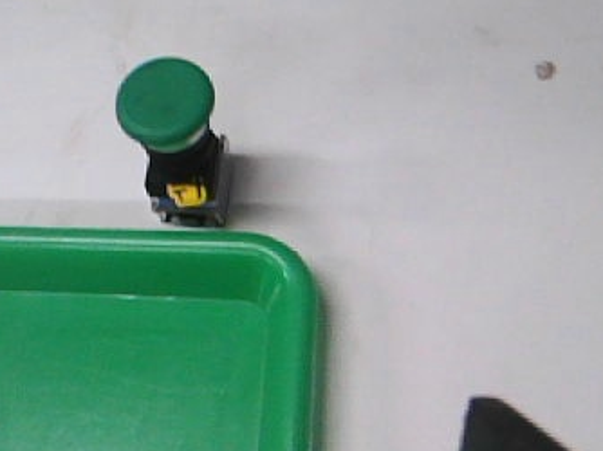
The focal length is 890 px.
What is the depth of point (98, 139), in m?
0.424
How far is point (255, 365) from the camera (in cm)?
36.1
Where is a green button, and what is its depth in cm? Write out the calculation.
Position in the image: (168, 92)
Opposite edges: (118, 104), (212, 104)
Apparent size = 212 − 118 = 94 px
Physical size ≈ 3.6 cm
Depth = focal length × physical size ÷ apparent size = 890 × 3.6 ÷ 94 = 34.1 cm
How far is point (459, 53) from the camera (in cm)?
41.7
